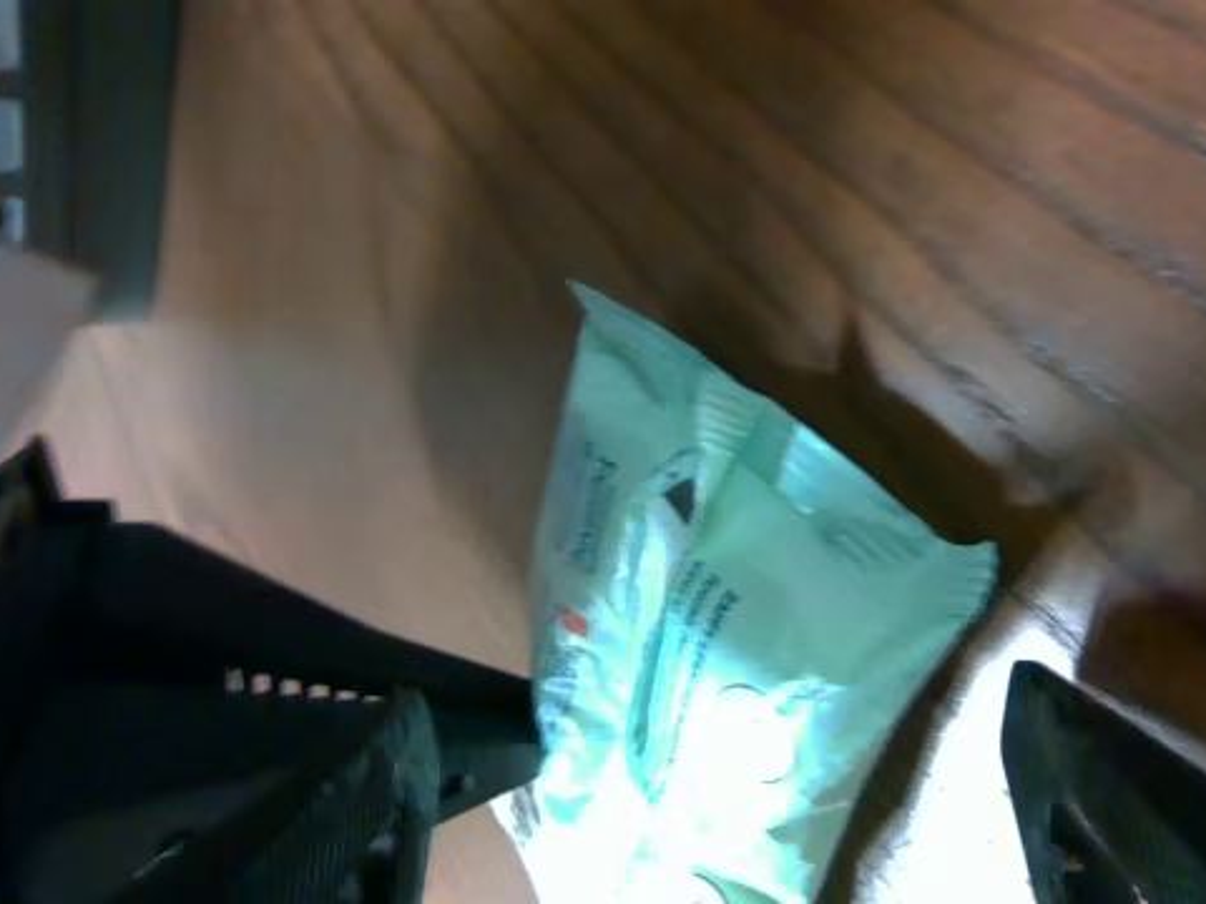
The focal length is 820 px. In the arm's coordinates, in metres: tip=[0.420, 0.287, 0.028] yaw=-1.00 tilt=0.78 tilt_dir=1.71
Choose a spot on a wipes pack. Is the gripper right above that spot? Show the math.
Wipes pack: pixel (752, 598)
Where the gripper would land: (796, 694)
Error right in the image: about -0.007 m
Error up in the image: about 0.012 m
Image right, in the arm's axes = (cos(yaw), sin(yaw)) = (cos(-1.00), sin(-1.00)) = (0.540, -0.841)
Image up, in the arm's axes = (-sin(yaw), cos(yaw)) = (0.841, 0.540)
Move = error right * image right + error up * image up = -0.007 * (0.540, -0.841) + 0.012 * (0.841, 0.540) = (0.006, 0.012) m
Target = tip + move = (0.420, 0.287) + (0.006, 0.012) = (0.426, 0.299) m
Distance to move = sqrt(0.006^2 + 0.012^2) = 0.013 m
Lined up (within 0.02 m)? 0.013 < 0.02, so yes
